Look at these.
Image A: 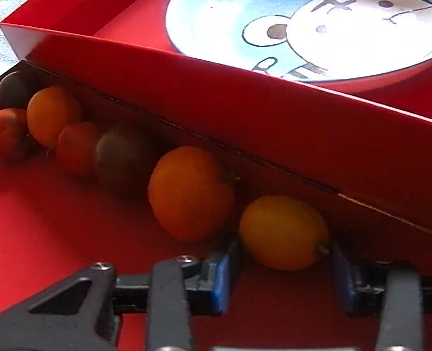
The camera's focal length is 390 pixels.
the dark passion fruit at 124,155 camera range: 18.2 cm.
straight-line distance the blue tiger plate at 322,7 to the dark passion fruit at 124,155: 18.1 cm.
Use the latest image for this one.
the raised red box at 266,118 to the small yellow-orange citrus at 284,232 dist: 4.4 cm.
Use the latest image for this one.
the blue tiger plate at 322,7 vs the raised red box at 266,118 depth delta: 11.1 cm.
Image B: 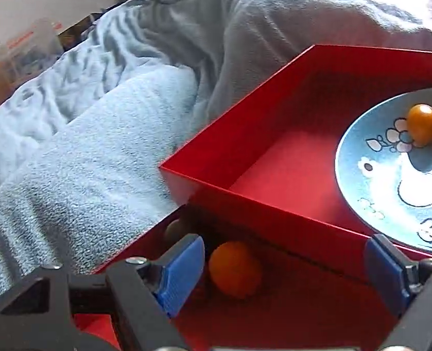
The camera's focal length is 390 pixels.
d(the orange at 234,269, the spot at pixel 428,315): 17.9 cm.
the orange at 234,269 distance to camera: 24.2 cm.
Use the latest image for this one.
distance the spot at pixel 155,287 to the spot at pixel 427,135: 28.0 cm.
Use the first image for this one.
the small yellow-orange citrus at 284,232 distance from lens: 14.0 cm.
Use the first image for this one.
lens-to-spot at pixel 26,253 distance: 19.0 cm.
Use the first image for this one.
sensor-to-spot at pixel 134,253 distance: 18.1 cm.
